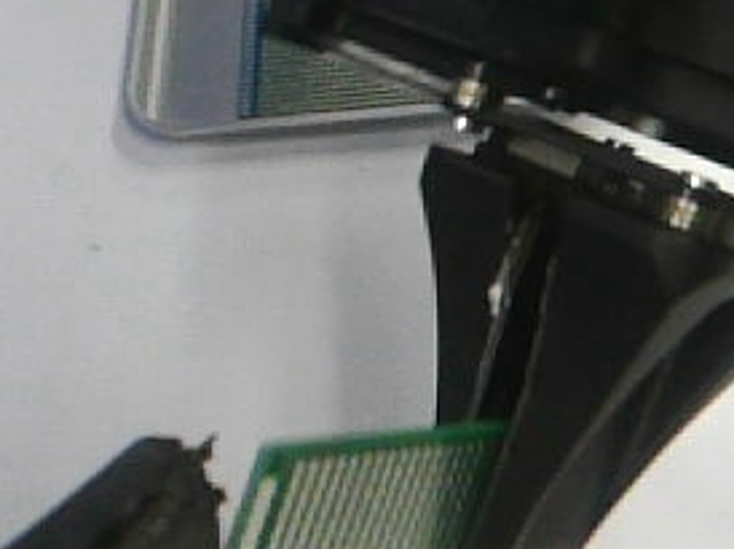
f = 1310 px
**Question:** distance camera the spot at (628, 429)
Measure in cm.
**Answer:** 21.3 centimeters.

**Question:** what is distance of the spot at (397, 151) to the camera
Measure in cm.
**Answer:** 39.4 centimeters.

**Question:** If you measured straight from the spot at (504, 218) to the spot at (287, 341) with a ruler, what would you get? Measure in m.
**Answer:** 0.180 meters.

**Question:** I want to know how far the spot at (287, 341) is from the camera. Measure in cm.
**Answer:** 36.8 centimeters.

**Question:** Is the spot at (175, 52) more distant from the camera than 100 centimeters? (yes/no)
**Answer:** No.

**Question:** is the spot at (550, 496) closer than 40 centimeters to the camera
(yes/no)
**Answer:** Yes.

